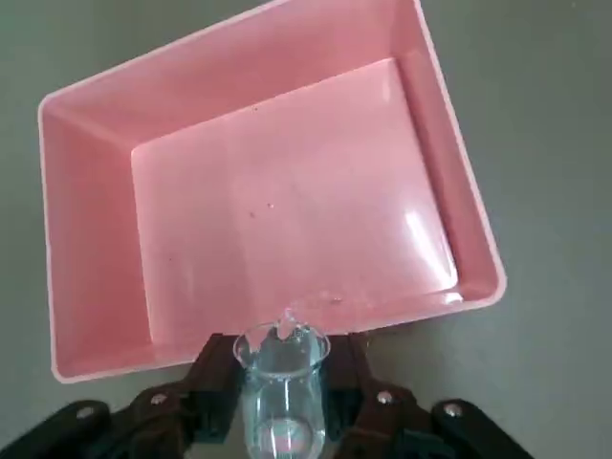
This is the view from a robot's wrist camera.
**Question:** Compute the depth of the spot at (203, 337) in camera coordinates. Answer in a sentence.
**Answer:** It's roughly 0.356 m from the lens.

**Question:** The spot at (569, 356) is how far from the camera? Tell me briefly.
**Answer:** 0.278 m.

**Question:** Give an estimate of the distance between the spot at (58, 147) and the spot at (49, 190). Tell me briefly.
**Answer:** Roughly 0.044 m.

